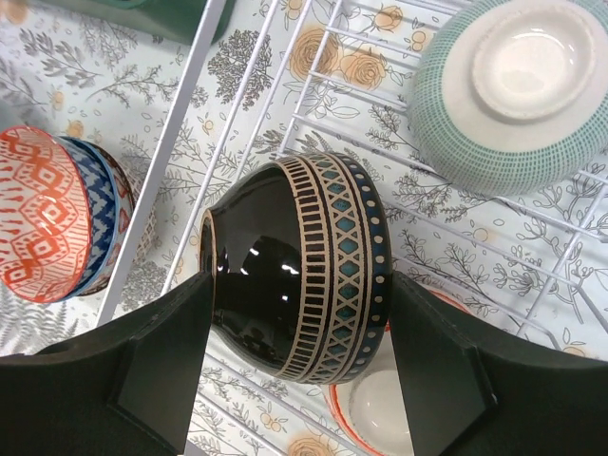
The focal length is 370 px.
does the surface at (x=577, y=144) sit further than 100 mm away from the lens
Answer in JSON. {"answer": true}
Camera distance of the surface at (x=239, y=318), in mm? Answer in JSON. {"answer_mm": 139}
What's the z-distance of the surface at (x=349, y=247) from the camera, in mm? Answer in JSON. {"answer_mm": 132}
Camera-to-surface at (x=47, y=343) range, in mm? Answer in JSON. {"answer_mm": 372}
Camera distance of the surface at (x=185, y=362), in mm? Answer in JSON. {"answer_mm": 113}
